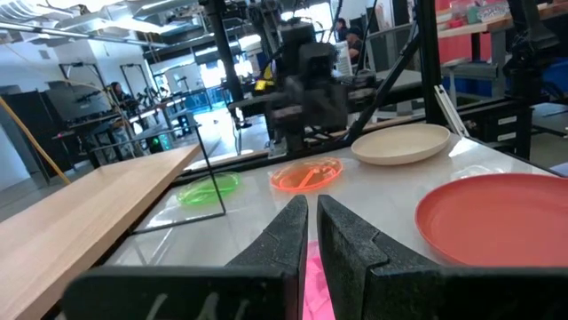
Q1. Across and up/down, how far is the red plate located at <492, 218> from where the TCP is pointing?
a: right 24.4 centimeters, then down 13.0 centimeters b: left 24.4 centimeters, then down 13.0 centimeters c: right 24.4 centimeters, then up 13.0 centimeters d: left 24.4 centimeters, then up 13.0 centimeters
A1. a

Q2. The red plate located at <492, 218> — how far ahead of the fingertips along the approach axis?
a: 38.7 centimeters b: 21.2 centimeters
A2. b

